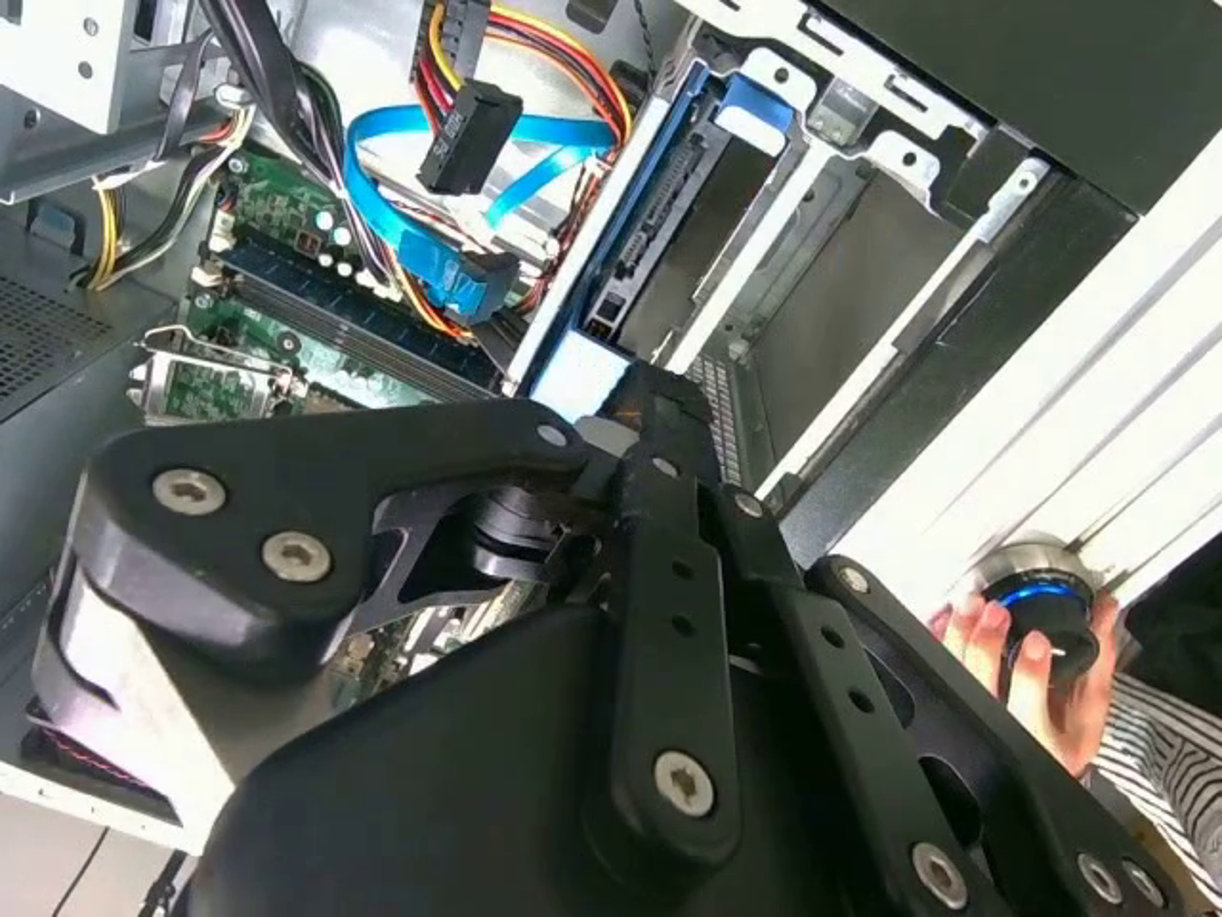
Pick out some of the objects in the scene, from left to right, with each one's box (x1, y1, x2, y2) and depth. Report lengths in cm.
multicolored wire bundle: [80, 107, 254, 292]; 32.7 cm
green motherboard: [166, 292, 433, 420]; 38.3 cm
green motherboard: [233, 155, 359, 266]; 33.4 cm
blue ribbon cable: [344, 105, 615, 315]; 16.2 cm
black power connector: [418, 80, 523, 195]; 15.6 cm

